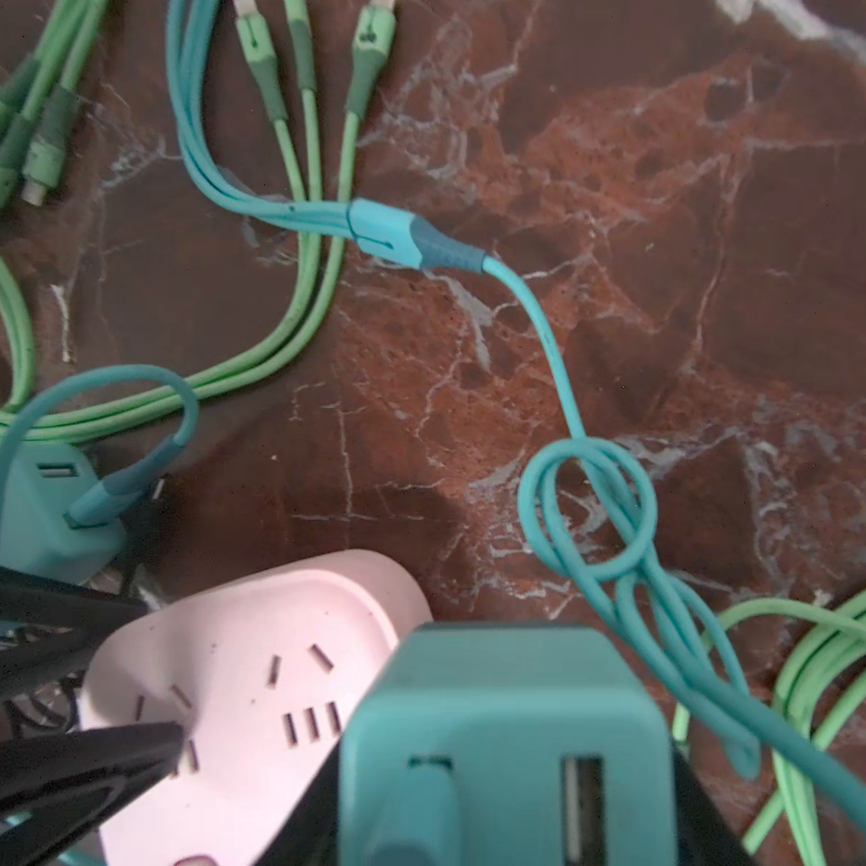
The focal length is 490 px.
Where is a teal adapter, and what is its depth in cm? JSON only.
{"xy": [509, 759], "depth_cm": 5.7}
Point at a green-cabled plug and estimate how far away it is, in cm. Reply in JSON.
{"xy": [47, 151], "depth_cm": 17.0}
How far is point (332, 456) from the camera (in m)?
0.16
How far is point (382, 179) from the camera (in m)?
0.16
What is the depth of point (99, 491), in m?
0.15
